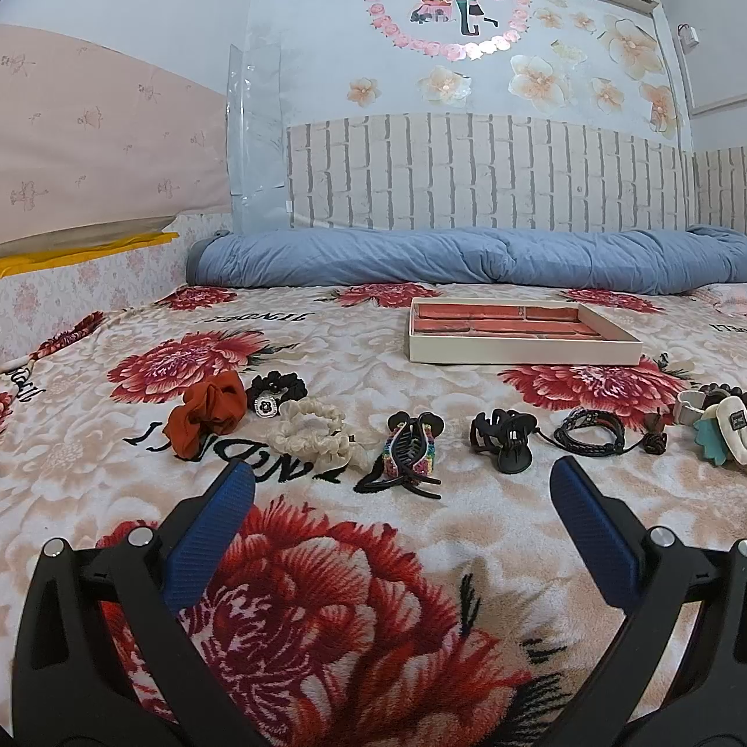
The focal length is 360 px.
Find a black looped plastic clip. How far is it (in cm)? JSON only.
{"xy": [505, 437], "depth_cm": 25.8}
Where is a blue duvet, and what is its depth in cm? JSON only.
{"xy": [622, 261], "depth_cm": 91.1}
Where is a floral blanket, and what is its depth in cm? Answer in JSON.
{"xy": [395, 616], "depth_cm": 14.3}
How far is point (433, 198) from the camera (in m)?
1.31
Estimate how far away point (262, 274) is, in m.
1.02
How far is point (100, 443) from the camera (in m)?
0.27
